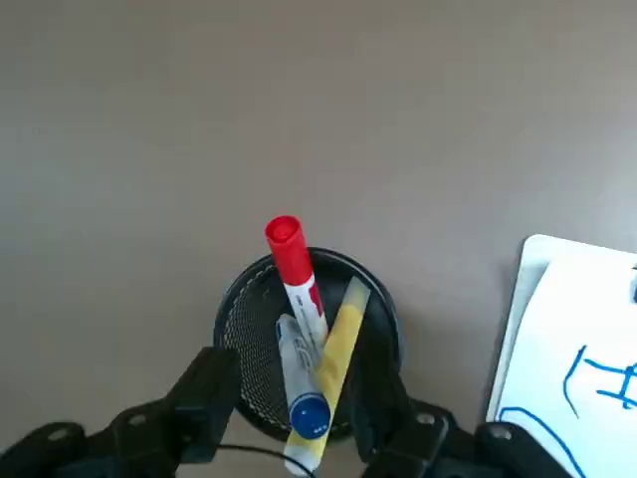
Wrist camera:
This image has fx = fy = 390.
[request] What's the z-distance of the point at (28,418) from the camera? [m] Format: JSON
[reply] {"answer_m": 0.314}
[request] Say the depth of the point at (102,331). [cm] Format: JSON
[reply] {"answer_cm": 30.7}
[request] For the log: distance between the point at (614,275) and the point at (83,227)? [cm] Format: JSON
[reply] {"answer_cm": 39.0}
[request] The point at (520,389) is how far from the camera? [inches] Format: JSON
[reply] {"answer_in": 9.4}
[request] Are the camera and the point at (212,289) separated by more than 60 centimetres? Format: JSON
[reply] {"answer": false}
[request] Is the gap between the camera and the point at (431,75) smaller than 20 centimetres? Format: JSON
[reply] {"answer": false}
